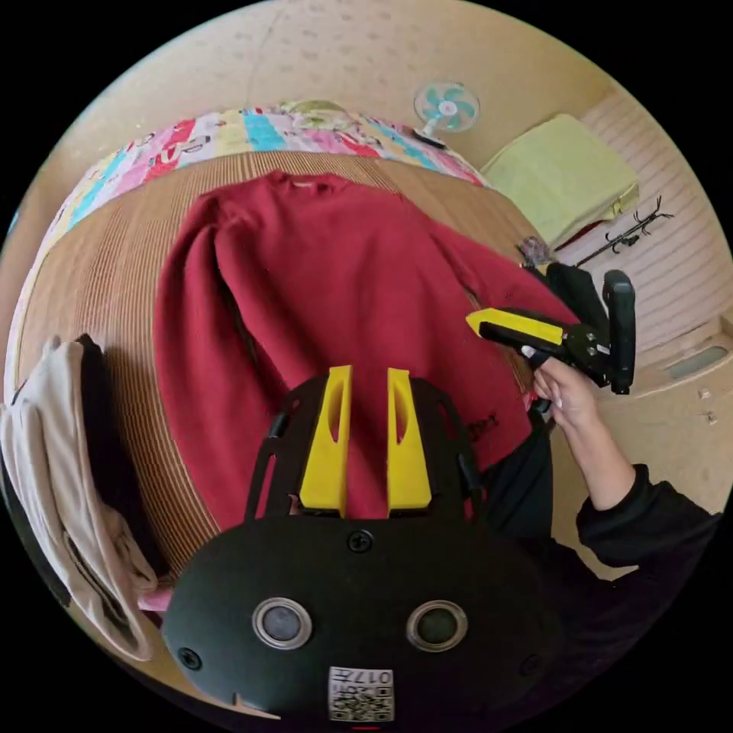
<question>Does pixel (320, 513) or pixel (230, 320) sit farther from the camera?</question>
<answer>pixel (230, 320)</answer>
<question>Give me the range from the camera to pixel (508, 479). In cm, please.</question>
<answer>35.2</answer>
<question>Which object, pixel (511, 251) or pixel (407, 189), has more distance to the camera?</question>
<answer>pixel (511, 251)</answer>
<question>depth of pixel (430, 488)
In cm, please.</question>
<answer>6.5</answer>
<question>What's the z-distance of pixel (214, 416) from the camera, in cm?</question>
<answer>18.2</answer>
